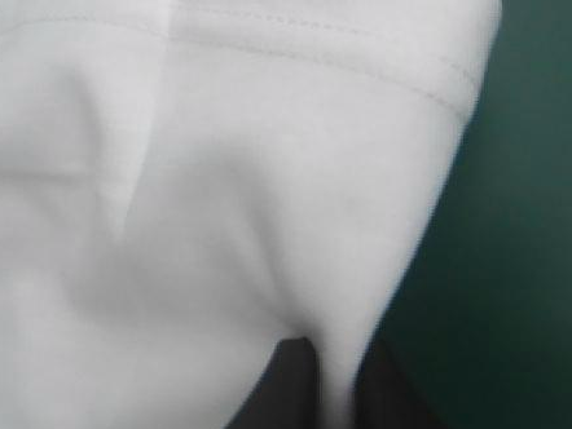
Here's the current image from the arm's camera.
Along the camera's viewing axis, the point at 174,169 is 16cm out.
A string stretched from the point at 122,51 to the point at 518,29 would measure 10cm.
Compared with the point at 245,140, the point at 122,51 is farther from the lens by 3cm.
In this image, the depth of the point at 263,73 is roughly 15cm.
The point at 518,29 lies at roughly 16cm from the camera.
The distance between the camera and the point at 167,411 comes out to 15cm.
